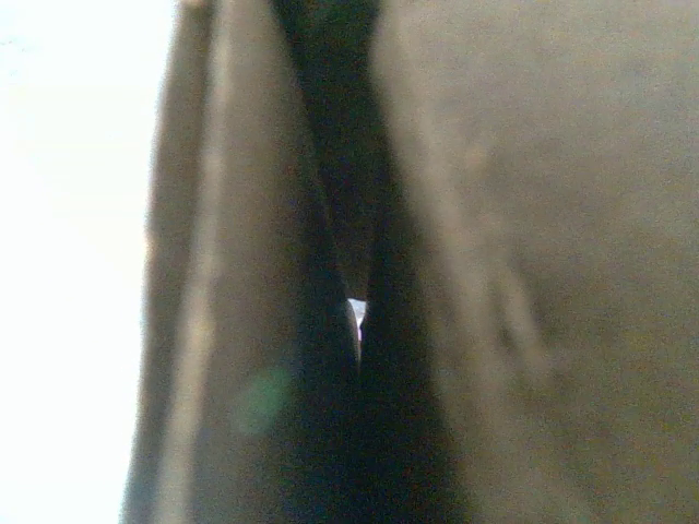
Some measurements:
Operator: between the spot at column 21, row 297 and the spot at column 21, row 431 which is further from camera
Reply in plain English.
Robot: Farther: the spot at column 21, row 431
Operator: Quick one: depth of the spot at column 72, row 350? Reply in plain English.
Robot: Somewhere near 19 centimeters.
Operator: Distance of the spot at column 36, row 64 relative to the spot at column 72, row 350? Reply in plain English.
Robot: roughly 13 centimeters
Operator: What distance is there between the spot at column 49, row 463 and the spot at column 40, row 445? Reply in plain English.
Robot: That's roughly 2 centimeters.
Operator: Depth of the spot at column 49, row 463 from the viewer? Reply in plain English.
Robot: Depth: 25 centimeters.
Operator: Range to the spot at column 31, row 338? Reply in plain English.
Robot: Somewhere near 19 centimeters.
